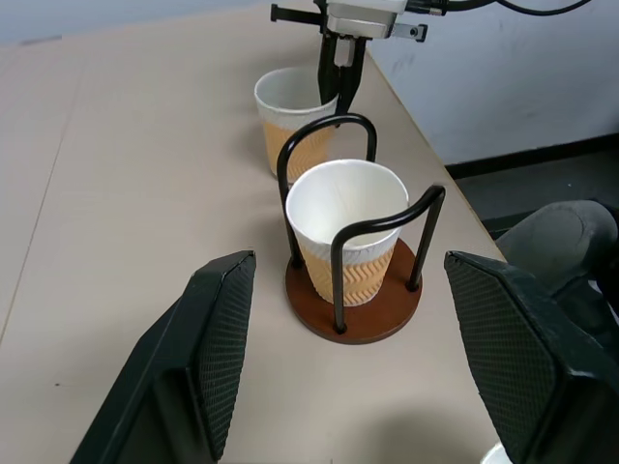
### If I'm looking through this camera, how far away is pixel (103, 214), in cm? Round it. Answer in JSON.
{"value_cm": 35}

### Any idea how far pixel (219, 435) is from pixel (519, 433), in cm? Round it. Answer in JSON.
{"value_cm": 6}

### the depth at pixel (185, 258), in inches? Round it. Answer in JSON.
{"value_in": 13}

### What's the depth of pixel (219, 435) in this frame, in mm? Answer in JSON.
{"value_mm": 72}

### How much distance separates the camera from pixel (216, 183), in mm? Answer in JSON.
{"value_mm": 368}

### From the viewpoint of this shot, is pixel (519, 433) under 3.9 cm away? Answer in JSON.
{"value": false}

